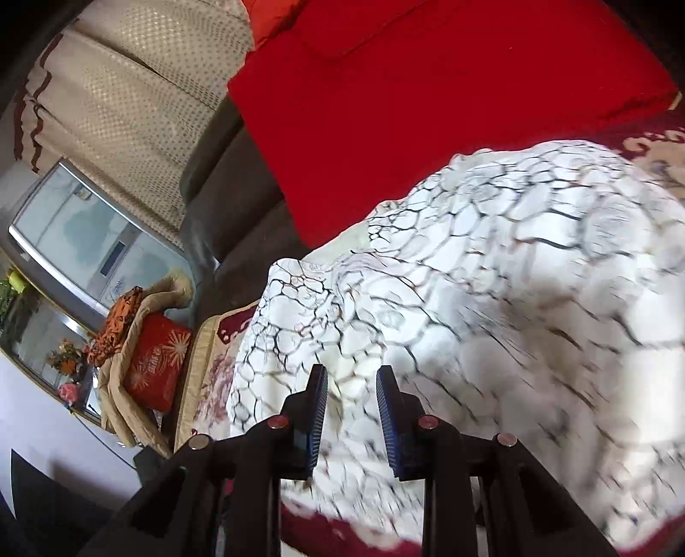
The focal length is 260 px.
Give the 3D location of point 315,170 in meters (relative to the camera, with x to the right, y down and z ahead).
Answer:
(-0.059, -0.248, 0.454)

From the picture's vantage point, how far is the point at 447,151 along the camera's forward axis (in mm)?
329

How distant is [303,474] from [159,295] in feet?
3.066

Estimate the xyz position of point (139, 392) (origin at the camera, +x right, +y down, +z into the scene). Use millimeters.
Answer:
(-646, 284, 600)

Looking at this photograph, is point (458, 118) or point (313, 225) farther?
point (313, 225)

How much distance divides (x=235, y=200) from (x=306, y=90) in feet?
1.190

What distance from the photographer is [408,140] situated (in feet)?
1.159

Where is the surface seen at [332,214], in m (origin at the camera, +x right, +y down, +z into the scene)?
(-0.027, -0.162, 0.474)

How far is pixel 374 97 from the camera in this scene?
34.2 centimetres

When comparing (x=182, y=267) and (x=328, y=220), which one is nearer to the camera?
(x=328, y=220)

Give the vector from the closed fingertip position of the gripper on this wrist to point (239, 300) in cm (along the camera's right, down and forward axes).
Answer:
(-34.0, -3.7, 66.1)

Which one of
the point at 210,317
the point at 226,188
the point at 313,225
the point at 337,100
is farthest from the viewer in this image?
the point at 210,317

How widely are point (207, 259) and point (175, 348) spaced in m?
0.369

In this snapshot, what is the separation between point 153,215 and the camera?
100.3cm

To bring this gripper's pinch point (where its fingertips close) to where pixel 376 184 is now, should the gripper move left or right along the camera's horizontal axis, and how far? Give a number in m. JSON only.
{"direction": "right", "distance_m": 0.050}

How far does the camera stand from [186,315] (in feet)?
2.931

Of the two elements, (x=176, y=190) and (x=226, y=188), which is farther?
(x=176, y=190)

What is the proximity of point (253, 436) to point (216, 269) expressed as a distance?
3.018 feet

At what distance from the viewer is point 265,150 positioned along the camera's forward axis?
1.597 feet

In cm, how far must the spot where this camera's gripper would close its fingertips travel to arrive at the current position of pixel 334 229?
39.3

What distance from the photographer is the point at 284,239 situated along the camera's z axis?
22.54 inches

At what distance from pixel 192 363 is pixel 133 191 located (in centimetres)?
91.1

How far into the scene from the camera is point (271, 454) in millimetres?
67

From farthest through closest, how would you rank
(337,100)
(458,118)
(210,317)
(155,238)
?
(155,238), (210,317), (337,100), (458,118)

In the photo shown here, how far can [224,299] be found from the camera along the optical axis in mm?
866

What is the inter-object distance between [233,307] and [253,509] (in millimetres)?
861

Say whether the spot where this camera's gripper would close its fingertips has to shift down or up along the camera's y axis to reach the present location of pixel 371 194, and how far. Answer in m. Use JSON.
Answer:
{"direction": "up", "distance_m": 0.219}
